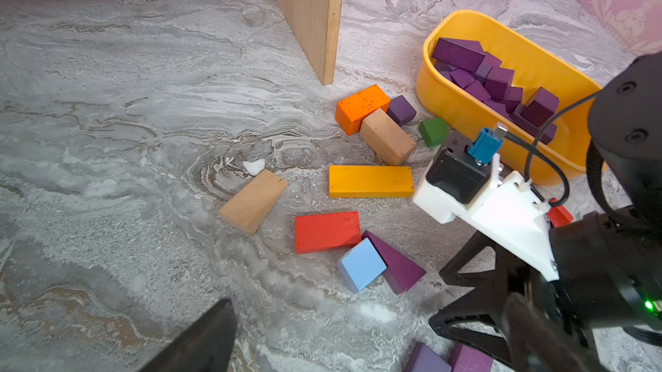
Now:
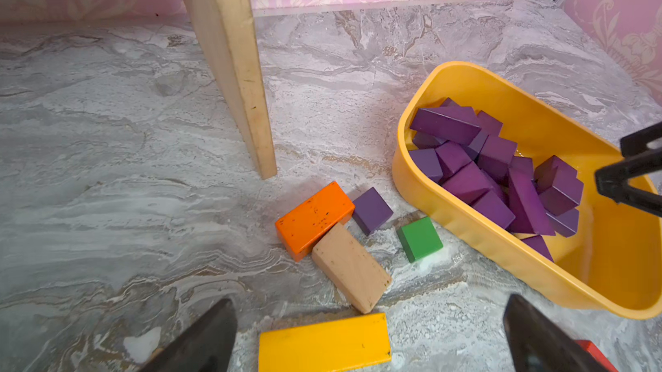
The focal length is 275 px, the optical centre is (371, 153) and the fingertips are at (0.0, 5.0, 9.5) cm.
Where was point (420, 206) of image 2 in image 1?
[437, 109]
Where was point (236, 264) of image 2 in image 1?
[308, 132]
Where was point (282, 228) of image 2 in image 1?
[342, 106]
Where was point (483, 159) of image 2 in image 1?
[486, 82]
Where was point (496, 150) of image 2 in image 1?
[497, 75]
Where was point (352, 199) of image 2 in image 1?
[388, 97]
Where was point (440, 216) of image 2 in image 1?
[452, 113]
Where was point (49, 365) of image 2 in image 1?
[202, 168]
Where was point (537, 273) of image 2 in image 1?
[521, 151]
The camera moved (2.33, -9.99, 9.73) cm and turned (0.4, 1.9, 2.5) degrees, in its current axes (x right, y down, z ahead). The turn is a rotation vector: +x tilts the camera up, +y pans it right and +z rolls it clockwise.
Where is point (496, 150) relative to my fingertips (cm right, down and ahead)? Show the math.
Same point in image 1: (497, 75)
Lens distortion: small, but non-square pixels can throw off triangulation
Depth ≈ 28.0 cm
Right of the camera = (x - centre x) · depth / focal length = (496 - 371) · 28.0 / 275 = 12.7 cm
Down from the camera = (y - centre y) · depth / focal length = (150 - 153) · 28.0 / 275 = -0.3 cm
Offset = (right, down, depth) - fingertips = (12.7, -0.3, 28.0) - (0.0, 5.0, 9.5) = (12.7, -5.3, 18.5) cm
Between the fingers? no
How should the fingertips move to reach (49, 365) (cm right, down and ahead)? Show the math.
Same point in image 1: (202, 168)
Lens distortion: small
Corrected for the turn = (202, 168) rotated by (-0.4, -1.9, -2.5) degrees = (190, 178)
Shift in y = 178 - 365 = -187 px
Pixels from centre = 178 - 153 = 25 px
Depth = (focal length · move down - pixels from centre · move ahead) / shift = (275 · (-9.99) - 25 · 9.73) / (-187) = (-2747.25 - 243.25) / (-187) = -2990.5 / (-187) = 16.0 cm
Right of the camera ≈ -18.8 cm
Down from the camera ≈ 11.6 cm
Offset = (right, down, depth) - fingertips = (-18.8, 11.6, 16.0) - (0.0, 5.0, 9.5) = (-18.8, 6.6, 6.5) cm
Between the fingers? no
